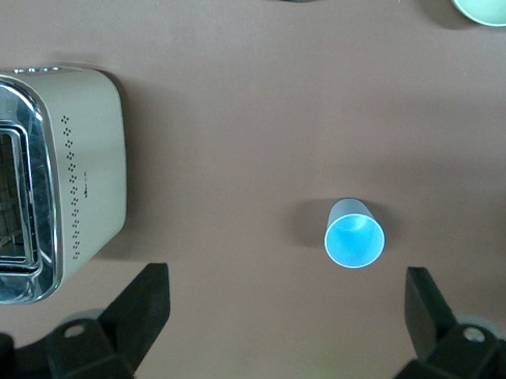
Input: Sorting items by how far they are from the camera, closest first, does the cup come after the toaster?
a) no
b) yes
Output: b)
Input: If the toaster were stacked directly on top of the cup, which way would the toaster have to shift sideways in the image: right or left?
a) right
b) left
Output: a)
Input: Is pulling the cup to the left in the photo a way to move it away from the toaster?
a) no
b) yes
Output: a)
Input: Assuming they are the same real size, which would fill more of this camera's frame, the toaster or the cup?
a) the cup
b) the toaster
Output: b)
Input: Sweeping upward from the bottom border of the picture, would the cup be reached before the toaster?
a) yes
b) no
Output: a)
